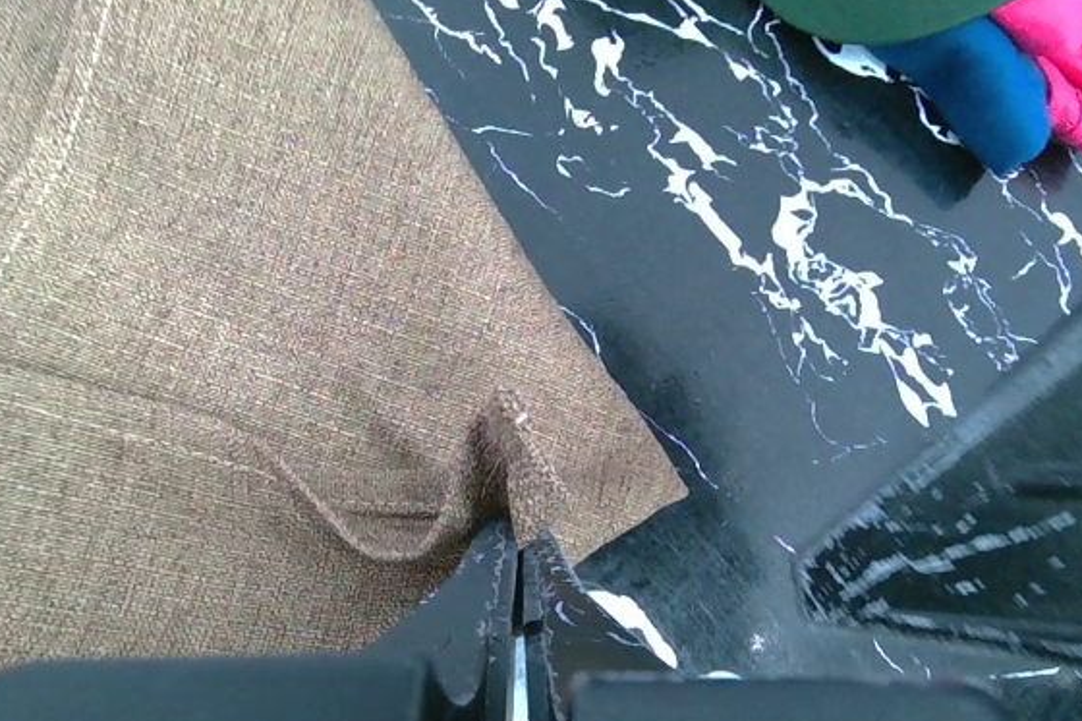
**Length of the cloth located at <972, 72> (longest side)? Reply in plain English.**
At its longest, the cloth located at <972, 72> measures roughly 2.2 in.

